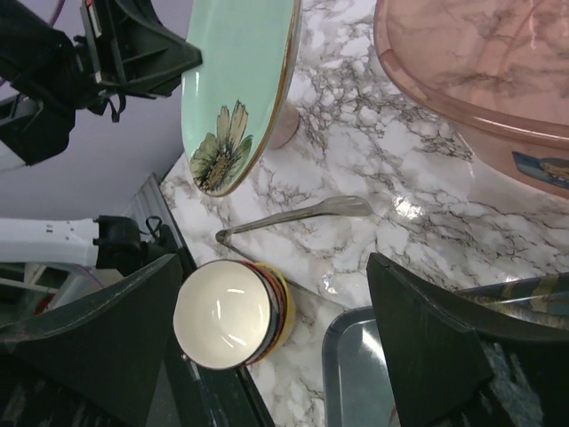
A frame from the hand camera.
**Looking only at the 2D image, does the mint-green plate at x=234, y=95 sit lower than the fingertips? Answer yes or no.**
no

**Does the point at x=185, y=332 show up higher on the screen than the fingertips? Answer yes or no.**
no

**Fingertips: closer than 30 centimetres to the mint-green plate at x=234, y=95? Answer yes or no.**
yes

